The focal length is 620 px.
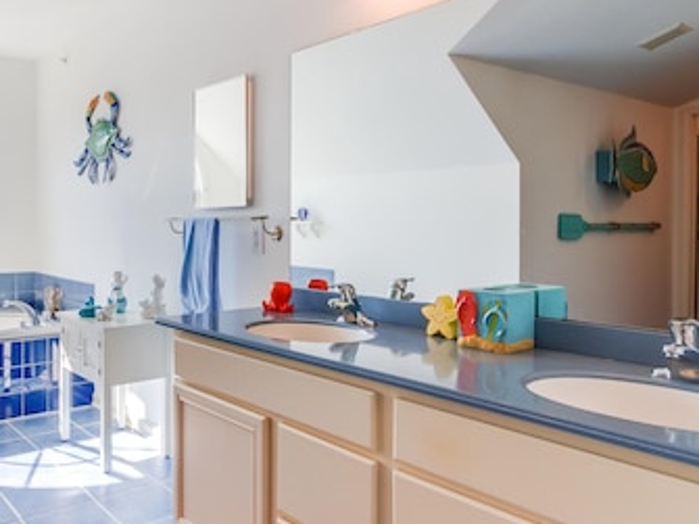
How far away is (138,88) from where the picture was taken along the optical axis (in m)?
3.25

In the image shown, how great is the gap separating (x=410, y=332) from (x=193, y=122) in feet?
5.06

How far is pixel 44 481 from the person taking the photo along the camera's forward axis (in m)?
2.60

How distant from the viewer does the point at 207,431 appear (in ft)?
6.31

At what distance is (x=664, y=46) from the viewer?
1660 mm

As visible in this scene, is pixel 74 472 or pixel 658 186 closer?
pixel 658 186

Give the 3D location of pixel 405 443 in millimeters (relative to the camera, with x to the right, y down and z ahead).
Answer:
(108, 384, 1376)

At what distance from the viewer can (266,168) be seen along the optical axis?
2.56 metres

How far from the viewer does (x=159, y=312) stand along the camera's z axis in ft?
10.1

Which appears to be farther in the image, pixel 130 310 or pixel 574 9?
pixel 130 310

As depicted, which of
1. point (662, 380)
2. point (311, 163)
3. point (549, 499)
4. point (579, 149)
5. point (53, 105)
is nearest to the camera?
point (549, 499)

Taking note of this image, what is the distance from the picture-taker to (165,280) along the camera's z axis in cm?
312

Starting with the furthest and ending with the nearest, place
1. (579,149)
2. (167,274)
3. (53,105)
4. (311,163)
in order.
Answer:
(53,105), (167,274), (311,163), (579,149)

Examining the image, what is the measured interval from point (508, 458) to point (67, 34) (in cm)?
380

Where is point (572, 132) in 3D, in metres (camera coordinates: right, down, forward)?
(0.57, -0.34, 1.77)

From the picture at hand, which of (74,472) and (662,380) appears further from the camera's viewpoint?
(74,472)

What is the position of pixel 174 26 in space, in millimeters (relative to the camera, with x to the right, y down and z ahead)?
(-874, -1173, 2975)

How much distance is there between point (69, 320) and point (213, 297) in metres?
0.92

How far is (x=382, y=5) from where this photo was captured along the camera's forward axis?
214 cm

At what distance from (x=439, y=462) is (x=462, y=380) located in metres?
0.17

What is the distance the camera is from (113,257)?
3533mm

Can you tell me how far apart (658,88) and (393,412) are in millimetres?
1019

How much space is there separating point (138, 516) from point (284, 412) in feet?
3.79
